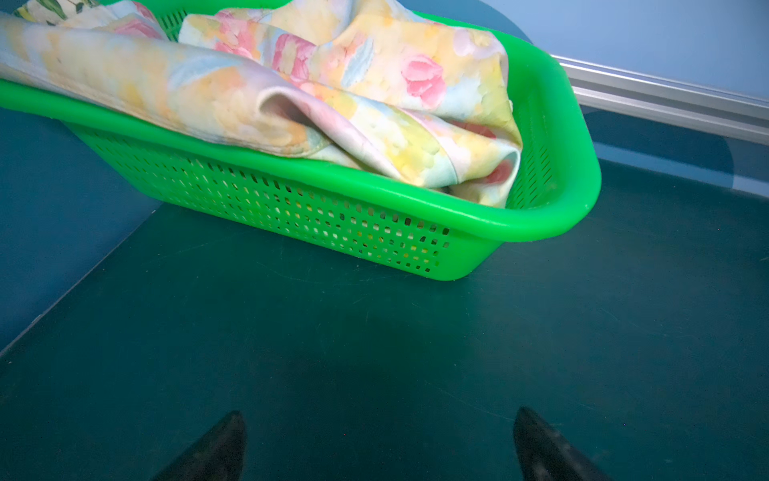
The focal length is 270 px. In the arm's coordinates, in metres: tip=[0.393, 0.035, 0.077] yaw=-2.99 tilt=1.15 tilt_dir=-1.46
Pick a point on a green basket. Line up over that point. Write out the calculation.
Green basket: pixel (292, 209)
Going straight down, the gripper lands at: (369, 430)
Gap right in the picture ≈ -0.056 m
Gap up in the picture ≈ 0.108 m
Picture right, in the arm's axes = (cos(yaw), sin(yaw)) = (cos(-2.99), sin(-2.99)) = (-0.989, -0.151)
Picture up, in the arm's axes = (-sin(yaw), cos(yaw)) = (0.151, -0.989)
Move = gap right * picture right + gap up * picture up = -0.056 * (-0.989, -0.151) + 0.108 * (0.151, -0.989) = (0.072, -0.098) m
New position = tip + move = (0.393, 0.035) + (0.072, -0.098) = (0.465, -0.063) m
Length of the move = sqrt(0.072^2 + (-0.098)^2) = 0.122 m
Lined up before moving (within 0.02 m)? 0.122 >= 0.02, so no
